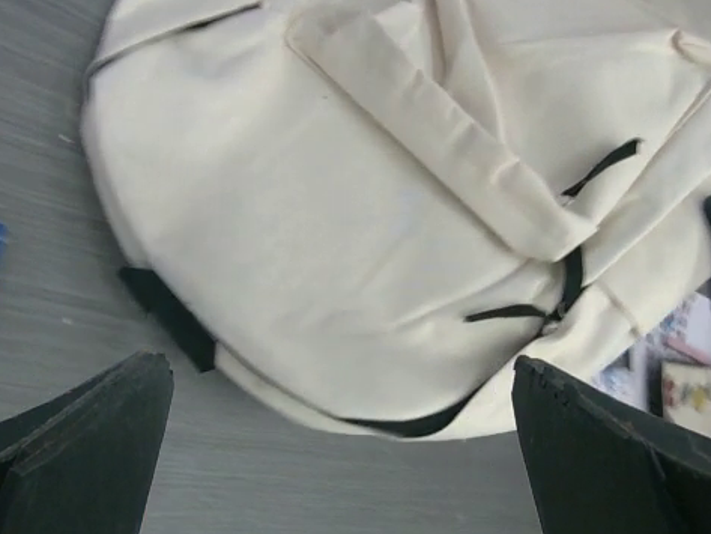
Operator: Check whether point 283,310 lies at a greater depth than point 483,461.
Robot: no
Operator: Estimate how far from the lens point 481,322 is. [metres]
Robot: 0.305 m
Operator: closer one? point 104,530 / point 161,194
Robot: point 104,530
Operator: Has point 78,319 got more than 0.4 m of space between it and the camera?
Robot: no
Operator: Tell me how far it is between point 78,319 and point 481,322. [metres]
Robot: 0.213 m
Operator: What's the camera depth reading for point 316,50 (metres)?
Robot: 0.349 m
Operator: How distant is point 104,530 from point 316,50 (metres)?
Robot: 0.301 m
